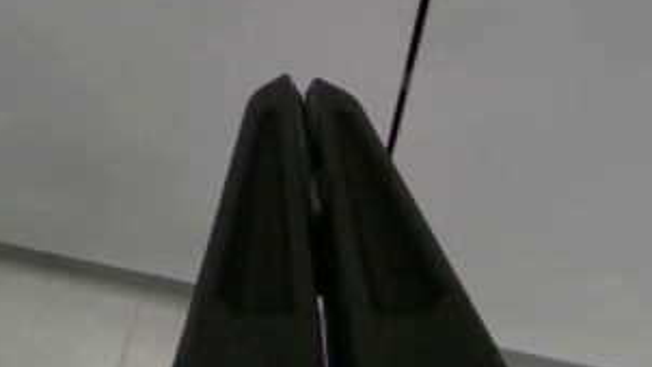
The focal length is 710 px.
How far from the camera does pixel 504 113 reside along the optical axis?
1.238 feet

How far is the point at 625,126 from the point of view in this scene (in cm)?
37.0

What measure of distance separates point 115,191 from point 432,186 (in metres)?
0.243

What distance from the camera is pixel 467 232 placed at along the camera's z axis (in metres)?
0.480

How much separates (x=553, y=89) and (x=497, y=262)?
179 millimetres

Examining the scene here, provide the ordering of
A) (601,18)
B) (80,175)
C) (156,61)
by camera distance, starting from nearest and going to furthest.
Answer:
(601,18), (156,61), (80,175)

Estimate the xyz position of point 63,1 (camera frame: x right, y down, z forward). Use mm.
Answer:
(-143, -99, 362)

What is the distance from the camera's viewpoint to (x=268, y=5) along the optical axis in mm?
341

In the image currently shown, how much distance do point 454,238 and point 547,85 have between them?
0.539 feet

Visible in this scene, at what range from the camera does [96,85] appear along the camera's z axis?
1.380 feet

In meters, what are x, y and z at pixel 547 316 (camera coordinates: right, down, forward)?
(0.166, 0.100, 0.562)

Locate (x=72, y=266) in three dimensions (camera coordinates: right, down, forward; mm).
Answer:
(-276, 90, 747)

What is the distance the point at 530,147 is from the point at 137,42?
0.225 m

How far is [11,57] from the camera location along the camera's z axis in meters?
0.412

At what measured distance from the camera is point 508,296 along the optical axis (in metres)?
0.547

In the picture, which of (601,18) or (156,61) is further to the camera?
(156,61)

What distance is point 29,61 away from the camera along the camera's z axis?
16.19 inches

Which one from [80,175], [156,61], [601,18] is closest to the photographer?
[601,18]

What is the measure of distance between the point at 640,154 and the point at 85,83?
1.048 ft

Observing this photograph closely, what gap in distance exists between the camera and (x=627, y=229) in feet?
1.469

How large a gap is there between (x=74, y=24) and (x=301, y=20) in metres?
0.132

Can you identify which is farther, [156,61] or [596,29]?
[156,61]
